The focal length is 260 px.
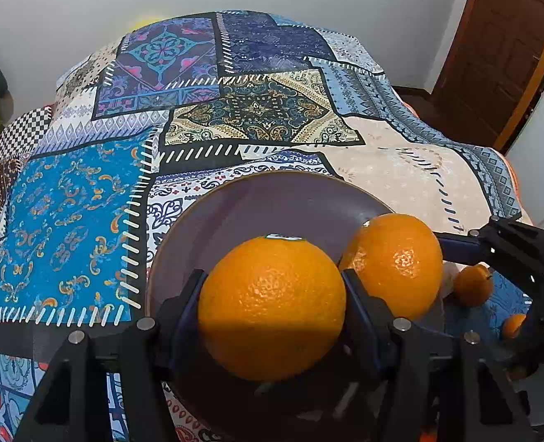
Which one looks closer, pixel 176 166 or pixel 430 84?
pixel 176 166

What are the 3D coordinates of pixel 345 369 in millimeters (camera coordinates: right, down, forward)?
(43, 89, 128)

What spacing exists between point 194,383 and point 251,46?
46.0cm

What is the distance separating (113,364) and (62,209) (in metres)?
0.190

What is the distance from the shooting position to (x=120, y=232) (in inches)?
6.46

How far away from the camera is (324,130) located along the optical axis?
0.295 meters

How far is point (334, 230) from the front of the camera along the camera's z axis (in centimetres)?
18.6

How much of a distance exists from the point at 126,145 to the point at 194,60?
209 mm

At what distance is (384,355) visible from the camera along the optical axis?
0.066 metres

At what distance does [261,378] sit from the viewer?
0.295 ft

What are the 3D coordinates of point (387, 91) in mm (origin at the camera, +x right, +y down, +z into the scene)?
(230, -256, 421)

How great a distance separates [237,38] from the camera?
361 mm

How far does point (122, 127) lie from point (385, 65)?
72.88 inches

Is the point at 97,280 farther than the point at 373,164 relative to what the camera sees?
No

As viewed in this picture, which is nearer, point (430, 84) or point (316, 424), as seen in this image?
point (316, 424)

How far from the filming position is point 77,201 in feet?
0.605

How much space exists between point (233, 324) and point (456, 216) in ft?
0.769

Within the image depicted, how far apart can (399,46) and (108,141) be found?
6.304ft

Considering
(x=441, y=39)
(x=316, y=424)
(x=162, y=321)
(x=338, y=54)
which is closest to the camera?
(x=162, y=321)

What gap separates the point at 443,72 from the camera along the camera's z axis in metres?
1.457

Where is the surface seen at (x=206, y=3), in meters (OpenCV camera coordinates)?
(-0.318, -1.014, 0.836)

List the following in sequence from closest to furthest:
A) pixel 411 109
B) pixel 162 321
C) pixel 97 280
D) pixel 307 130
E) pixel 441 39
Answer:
pixel 162 321, pixel 97 280, pixel 307 130, pixel 411 109, pixel 441 39

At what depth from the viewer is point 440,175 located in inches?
8.58
